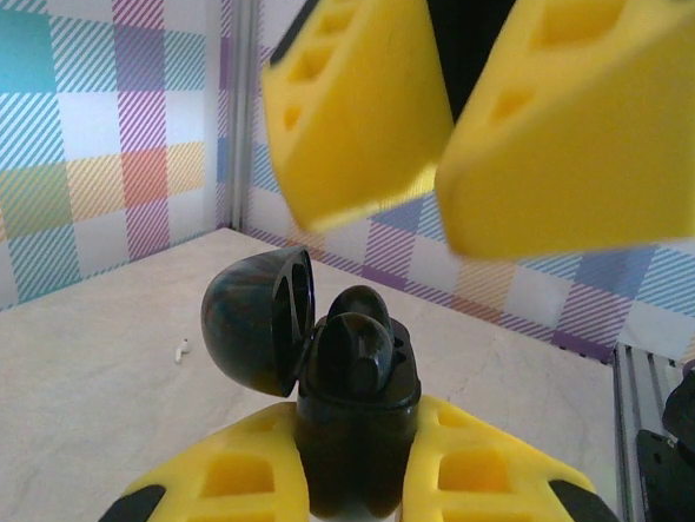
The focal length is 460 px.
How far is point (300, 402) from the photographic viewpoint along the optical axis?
0.234 feet

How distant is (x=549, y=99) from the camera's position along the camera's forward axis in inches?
2.05

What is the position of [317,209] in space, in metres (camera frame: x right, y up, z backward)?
(-0.005, 0.009, -0.080)

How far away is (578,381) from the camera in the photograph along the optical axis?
1.998ft

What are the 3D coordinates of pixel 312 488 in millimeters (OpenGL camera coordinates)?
(-5, -36, -72)

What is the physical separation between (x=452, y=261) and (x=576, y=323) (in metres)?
0.220

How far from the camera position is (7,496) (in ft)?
1.187

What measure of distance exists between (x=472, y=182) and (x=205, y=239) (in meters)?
0.843

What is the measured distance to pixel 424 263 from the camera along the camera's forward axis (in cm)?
82.7

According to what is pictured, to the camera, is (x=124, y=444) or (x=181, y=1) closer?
(x=124, y=444)

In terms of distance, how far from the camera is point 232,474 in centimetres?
6.7

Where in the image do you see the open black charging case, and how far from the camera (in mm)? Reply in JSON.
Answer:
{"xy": [357, 398], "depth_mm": 68}

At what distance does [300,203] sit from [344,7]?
0.045m

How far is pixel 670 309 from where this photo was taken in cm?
67.0

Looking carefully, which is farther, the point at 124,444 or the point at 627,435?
the point at 627,435

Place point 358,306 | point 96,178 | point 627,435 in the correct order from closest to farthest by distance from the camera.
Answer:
point 358,306, point 627,435, point 96,178

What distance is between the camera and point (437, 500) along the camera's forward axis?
0.057m
